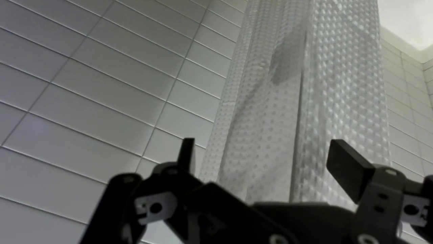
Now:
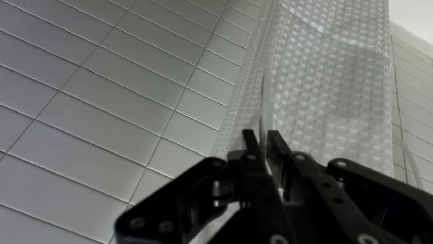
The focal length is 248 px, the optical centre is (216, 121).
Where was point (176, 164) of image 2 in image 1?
[170, 154]
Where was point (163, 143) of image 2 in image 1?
[157, 133]
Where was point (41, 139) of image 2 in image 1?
[36, 132]
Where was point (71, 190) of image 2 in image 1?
[70, 181]
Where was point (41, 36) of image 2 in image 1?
[27, 26]
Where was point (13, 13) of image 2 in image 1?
out of view
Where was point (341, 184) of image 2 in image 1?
on the gripper
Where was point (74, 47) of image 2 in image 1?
[63, 38]
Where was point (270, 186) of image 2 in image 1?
on the gripper
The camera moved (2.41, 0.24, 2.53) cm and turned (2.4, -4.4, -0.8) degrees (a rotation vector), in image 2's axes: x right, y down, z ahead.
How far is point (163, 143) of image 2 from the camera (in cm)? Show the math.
Match in image 1: (157, 133)
Lens distortion: small
Without the rotation = (157, 133) rotated by (-2.4, 4.4, 0.8) degrees = (176, 142)
Disparity in x = 176 - 163 = 13 px
Pixels from centre = 176 - 216 = -40 px
Depth = (focal length * move right - pixels from centre * move ahead) / disparity = (248 * 2.41 - (-40) * 2.53) / 13 = (597.68 - (-101.2)) / 13 = 698.88 / 13 = 53.8 cm
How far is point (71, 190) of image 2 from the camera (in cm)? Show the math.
Match in image 1: (70, 181)
Lens distortion: small
Without the rotation = (70, 181) rotated by (-2.4, 4.4, 0.8) degrees = (92, 188)
Disparity in x = 92 - 71 = 21 px
Pixels from centre = 92 - 216 = -124 px
Depth = (focal length * move right - pixels from centre * move ahead) / disparity = (248 * 2.41 - (-124) * 2.53) / 21 = (597.68 - (-313.72)) / 21 = 911.4 / 21 = 43.4 cm
